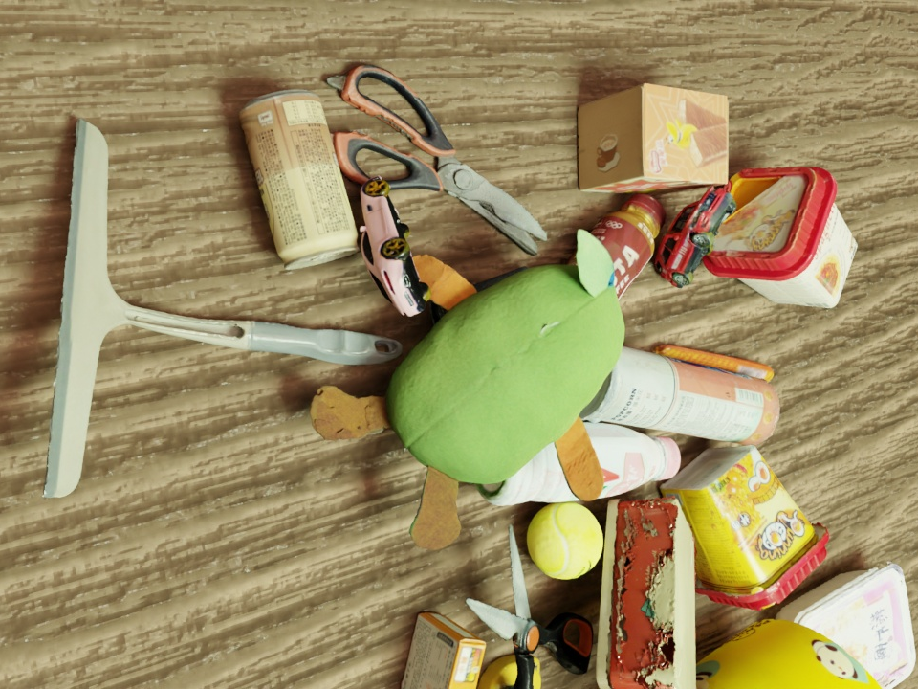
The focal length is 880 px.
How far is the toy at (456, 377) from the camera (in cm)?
65.1
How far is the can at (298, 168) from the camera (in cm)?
62.2
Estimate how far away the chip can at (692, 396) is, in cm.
79.9
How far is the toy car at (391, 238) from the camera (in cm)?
63.8
